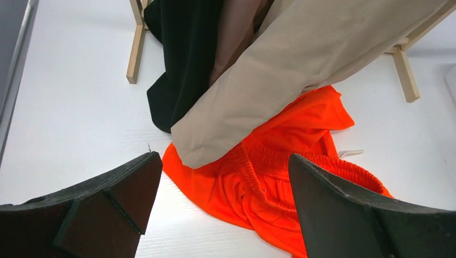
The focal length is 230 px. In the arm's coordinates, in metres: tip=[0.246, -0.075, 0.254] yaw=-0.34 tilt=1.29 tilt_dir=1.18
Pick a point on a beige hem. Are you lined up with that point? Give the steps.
Beige hem: pixel (301, 59)
Spot straight below the gripper: (208, 198)
Offset right in the picture: about 0.054 m
Offset up in the picture: about 0.070 m
Picture right, in the arm's axes = (cos(yaw), sin(yaw)) = (cos(-0.34), sin(-0.34)) = (0.943, -0.333)
Picture up, in the arm's axes = (-sin(yaw), cos(yaw)) = (0.333, 0.943)
Move = offset right * picture right + offset up * picture up = 0.054 * (0.943, -0.333) + 0.070 * (0.333, 0.943) = (0.074, 0.048) m
New position = tip + move = (0.246, -0.075) + (0.074, 0.048) = (0.320, -0.027) m
Length of the move = sqrt(0.074^2 + 0.048^2) = 0.088 m
Lined up (within 0.02 m)? 0.088 >= 0.02, so no
